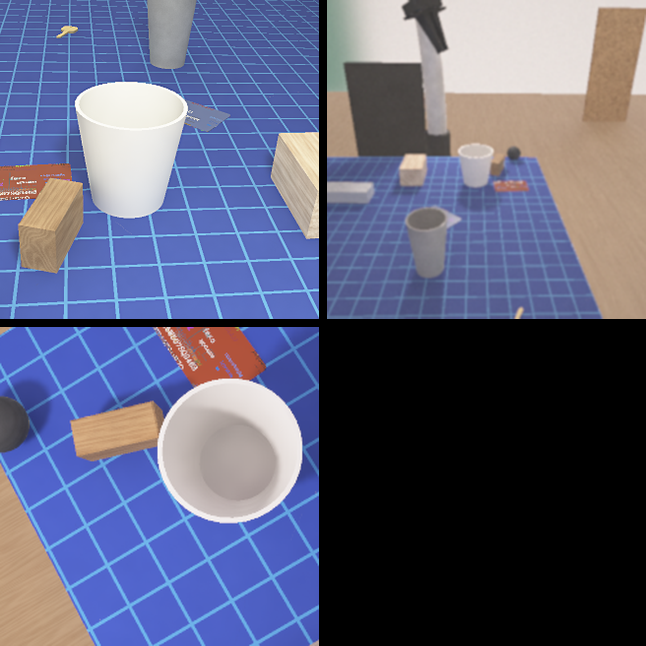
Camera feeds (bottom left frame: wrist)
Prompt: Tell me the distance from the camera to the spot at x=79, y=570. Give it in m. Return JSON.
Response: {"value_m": 0.488}

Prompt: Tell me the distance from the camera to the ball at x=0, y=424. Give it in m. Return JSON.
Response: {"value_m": 0.463}

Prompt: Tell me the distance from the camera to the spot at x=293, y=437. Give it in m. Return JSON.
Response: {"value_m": 0.384}

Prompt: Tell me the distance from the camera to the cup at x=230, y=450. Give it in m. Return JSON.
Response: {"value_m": 0.468}

